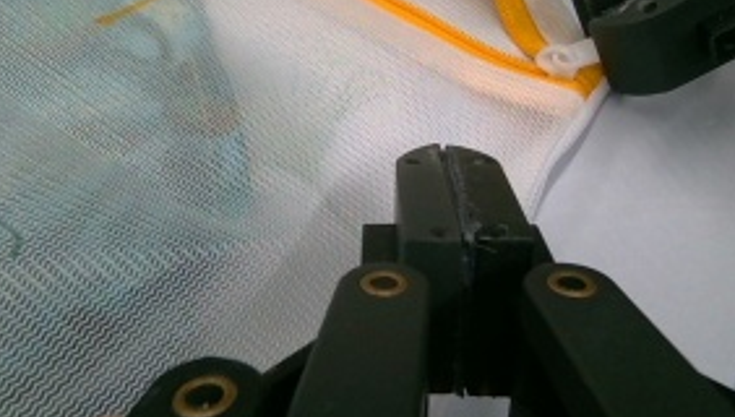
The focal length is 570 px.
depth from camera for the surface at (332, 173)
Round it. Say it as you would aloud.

eleven centimetres

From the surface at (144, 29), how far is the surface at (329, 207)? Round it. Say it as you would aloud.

six centimetres

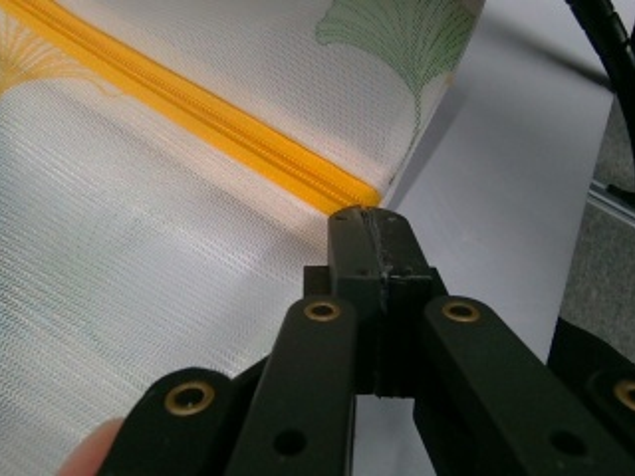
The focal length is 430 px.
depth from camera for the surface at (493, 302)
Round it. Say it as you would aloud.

twelve centimetres

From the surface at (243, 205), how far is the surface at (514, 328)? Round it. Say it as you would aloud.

eight centimetres

